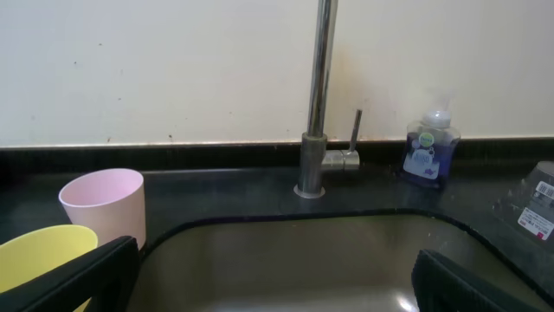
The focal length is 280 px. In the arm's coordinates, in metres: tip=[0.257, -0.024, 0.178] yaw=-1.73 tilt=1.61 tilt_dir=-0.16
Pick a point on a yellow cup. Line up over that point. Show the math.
Yellow cup: at (37, 251)
Where the gripper would land: below the picture
Error right in the picture ≈ -0.203 m
Error up in the picture ≈ 0.100 m
Picture right, in the arm's axes = (cos(yaw), sin(yaw)) = (cos(-1.73), sin(-1.73)) = (-0.159, -0.987)
Picture up, in the arm's axes = (-sin(yaw), cos(yaw)) = (0.987, -0.159)
Move = error right · picture right + error up · picture up = -0.203 · (-0.159, -0.987) + 0.100 · (0.987, -0.159) = (0.131, 0.184) m
New position = tip + move = (0.257, -0.024) + (0.131, 0.184) = (0.388, 0.160) m
Length of the move = √(0.131² + 0.184²) = 0.226 m
Lined up before moving (within 0.02 m)? 0.226 ≥ 0.02, so no
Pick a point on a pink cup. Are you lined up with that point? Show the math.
Pink cup: at (102, 196)
Where the gripper would land: below the picture
Error right in the picture ≈ -0.203 m
Error up in the picture ≈ 0.191 m
Picture right, in the arm's axes = (cos(yaw), sin(yaw)) = (cos(-1.73), sin(-1.73)) = (-0.159, -0.987)
Picture up, in the arm's axes = (-sin(yaw), cos(yaw)) = (0.987, -0.159)
Move = error right · picture right + error up · picture up = -0.203 · (-0.159, -0.987) + 0.191 · (0.987, -0.159) = (0.221, 0.170) m
New position = tip + move = (0.257, -0.024) + (0.221, 0.170) = (0.478, 0.146) m
Length of the move = √(0.221² + 0.170²) = 0.279 m
Lined up (within 0.02 m)? 0.279 ≥ 0.02, so no
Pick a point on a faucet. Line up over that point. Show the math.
Faucet: at (320, 160)
Where the gripper would land: below the picture
Error right in the picture ≈ 0.055 m
Error up in the picture ≈ 0.293 m
Picture right, in the arm's axes = (cos(yaw), sin(yaw)) = (cos(-1.73), sin(-1.73)) = (-0.159, -0.987)
Picture up, in the arm's axes = (-sin(yaw), cos(yaw)) = (0.987, -0.159)
Move = error right · picture right + error up · picture up = 0.055 · (-0.159, -0.987) + 0.293 · (0.987, -0.159) = (0.280, -0.101) m
New position = tip + move = (0.257, -0.024) + (0.280, -0.101) = (0.537, -0.125) m
Length of the move = √(0.280² + (-0.101)²) = 0.298 m
Lined up before moving (within 0.02 m)? 0.298 ≥ 0.02, so no
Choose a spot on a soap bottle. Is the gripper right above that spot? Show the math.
Soap bottle: at (434, 138)
Where the gripper would land: below the picture
Error right in the picture ≈ 0.243 m
Error up in the picture ≈ 0.353 m
Picture right, in the arm's axes = (cos(yaw), sin(yaw)) = (cos(-1.73), sin(-1.73)) = (-0.159, -0.987)
Picture up, in the arm's axes = (-sin(yaw), cos(yaw)) = (0.987, -0.159)
Move = error right · picture right + error up · picture up = 0.243 · (-0.159, -0.987) + 0.353 · (0.987, -0.159) = (0.310, -0.296) m
New position = tip + move = (0.257, -0.024) + (0.310, -0.296) = (0.567, -0.320) m
Length of the move = √(0.310² + (-0.296)²) = 0.429 m
Lined up (within 0.02 m)? 0.429 ≥ 0.02, so no
